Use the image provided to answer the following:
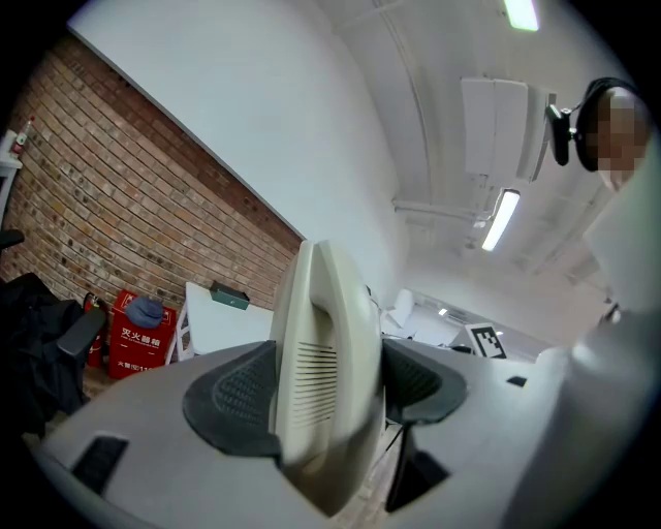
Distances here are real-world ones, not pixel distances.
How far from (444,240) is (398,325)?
3079mm

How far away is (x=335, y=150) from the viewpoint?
1.13 meters

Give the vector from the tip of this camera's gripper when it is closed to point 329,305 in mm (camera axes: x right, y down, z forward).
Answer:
(-9, -33, -32)

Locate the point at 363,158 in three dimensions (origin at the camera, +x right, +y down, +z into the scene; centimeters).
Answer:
(32.9, -110.5, 140.7)

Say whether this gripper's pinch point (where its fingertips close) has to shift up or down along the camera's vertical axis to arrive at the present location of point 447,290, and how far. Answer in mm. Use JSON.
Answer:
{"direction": "down", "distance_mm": 494}

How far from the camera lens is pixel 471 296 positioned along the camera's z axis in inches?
103.12

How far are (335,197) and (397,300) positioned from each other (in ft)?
9.70

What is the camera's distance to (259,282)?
118.5cm

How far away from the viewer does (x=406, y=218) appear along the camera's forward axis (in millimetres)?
2803

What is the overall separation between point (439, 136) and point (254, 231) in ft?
7.07

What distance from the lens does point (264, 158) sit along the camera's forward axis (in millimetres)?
782

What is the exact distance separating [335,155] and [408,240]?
2.78 meters

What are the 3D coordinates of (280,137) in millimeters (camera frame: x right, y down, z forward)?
(-316, -799, 789)

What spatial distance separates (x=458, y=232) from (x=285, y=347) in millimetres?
3282

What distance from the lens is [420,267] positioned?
334.9 centimetres

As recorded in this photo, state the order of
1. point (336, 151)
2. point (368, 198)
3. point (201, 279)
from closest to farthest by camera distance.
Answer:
1. point (201, 279)
2. point (336, 151)
3. point (368, 198)

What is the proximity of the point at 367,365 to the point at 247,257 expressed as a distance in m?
1.17

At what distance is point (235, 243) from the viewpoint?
96.3 cm

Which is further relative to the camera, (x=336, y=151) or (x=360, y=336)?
(x=336, y=151)

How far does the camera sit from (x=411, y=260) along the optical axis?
349.6cm

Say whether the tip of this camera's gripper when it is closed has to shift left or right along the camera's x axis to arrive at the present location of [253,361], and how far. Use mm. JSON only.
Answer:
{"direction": "left", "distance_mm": 43}

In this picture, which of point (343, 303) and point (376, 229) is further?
point (376, 229)

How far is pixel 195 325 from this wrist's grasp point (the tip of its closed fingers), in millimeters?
759

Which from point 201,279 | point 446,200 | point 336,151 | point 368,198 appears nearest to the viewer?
point 201,279

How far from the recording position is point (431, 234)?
278.3 cm

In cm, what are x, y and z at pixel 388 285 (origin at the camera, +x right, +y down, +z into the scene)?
(120.9, 42.0, 313.9)

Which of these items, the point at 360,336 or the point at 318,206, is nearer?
the point at 360,336
